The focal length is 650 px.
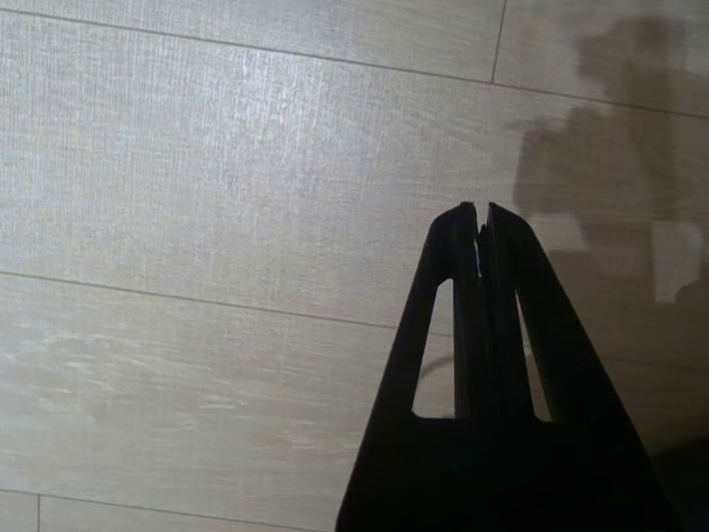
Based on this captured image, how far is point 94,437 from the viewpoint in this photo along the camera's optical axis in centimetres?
57.0

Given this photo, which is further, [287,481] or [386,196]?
[287,481]

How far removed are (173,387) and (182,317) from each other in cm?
6.2

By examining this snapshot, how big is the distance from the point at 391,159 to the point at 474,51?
9.8cm

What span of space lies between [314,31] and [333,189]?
11.4 cm

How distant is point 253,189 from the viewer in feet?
1.632

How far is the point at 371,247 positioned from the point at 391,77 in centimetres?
12.7

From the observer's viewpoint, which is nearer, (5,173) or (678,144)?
(678,144)

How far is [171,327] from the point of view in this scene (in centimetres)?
53.5

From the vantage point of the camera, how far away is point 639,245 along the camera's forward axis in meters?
0.479

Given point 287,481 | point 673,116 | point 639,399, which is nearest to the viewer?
point 673,116

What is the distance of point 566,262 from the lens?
488mm

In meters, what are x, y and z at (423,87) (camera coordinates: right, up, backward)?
(0.051, 0.130, -0.464)

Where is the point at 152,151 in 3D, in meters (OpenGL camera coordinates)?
(-0.148, 0.085, -0.498)

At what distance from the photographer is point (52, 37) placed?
48.3 cm

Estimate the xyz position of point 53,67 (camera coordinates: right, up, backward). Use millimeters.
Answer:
(-216, 144, -489)

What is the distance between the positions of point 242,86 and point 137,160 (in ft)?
0.323

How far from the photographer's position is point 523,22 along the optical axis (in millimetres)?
445

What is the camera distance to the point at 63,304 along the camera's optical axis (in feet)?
1.771

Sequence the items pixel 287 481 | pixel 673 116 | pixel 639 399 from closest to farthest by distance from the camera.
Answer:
pixel 673 116 → pixel 639 399 → pixel 287 481

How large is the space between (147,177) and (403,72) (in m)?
0.207

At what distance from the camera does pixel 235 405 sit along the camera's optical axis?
1.798 feet
